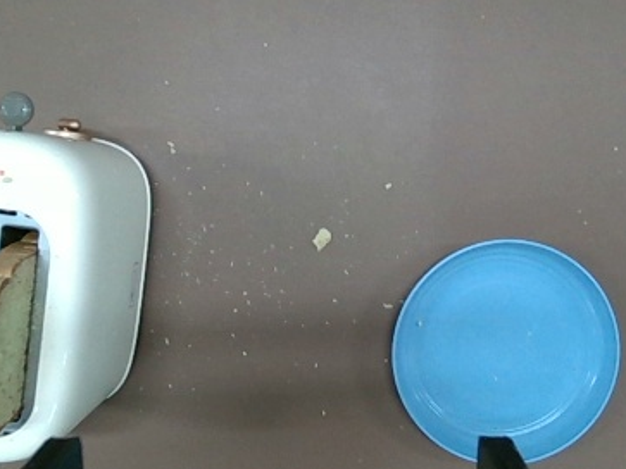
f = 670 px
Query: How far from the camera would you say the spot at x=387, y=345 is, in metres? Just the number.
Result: 0.607
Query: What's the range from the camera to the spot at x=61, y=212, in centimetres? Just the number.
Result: 43.9
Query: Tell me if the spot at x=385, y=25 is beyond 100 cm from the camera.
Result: nope
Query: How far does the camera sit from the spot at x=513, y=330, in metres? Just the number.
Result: 0.598
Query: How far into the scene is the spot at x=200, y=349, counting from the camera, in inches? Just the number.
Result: 24.0
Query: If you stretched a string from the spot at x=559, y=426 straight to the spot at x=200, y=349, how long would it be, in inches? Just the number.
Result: 12.9
